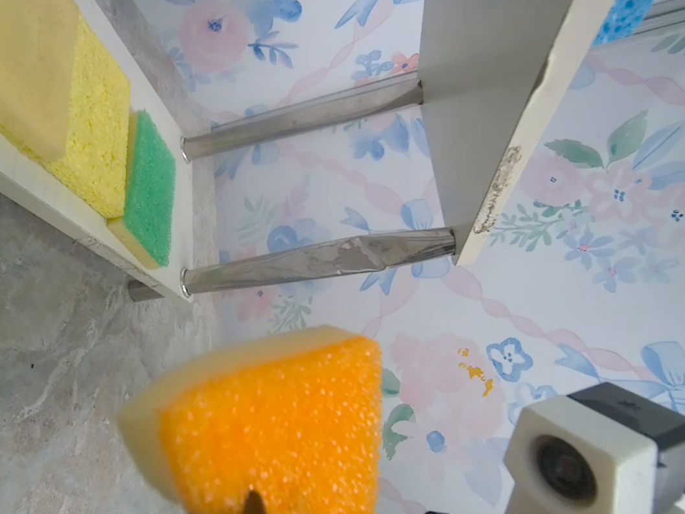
Q: Distance of pixel (x=415, y=169) from the lens, in cm? Leave out the unit.
A: 89.3
Q: Based on this photo, what's the distance between pixel (x=83, y=108) and pixel (x=577, y=194), in cm? Leave out the unit.
A: 80.0
Q: Along the viewing direction, how far away is pixel (x=48, y=341), in cm? Leave out the unit.
A: 30.0
Q: What is the depth value of pixel (x=251, y=310), in cm? Leave out the unit.
A: 84.3
Q: does the camera sit more than 14 centimetres from pixel (x=521, y=117)
A: yes
Q: depth from camera for pixel (x=83, y=108)
In cm, please. Leave out the unit.
A: 26.6
Q: Please tell me the depth of pixel (x=553, y=404) as seen from the camera. In cm, please. Leave out the unit.
A: 17.7
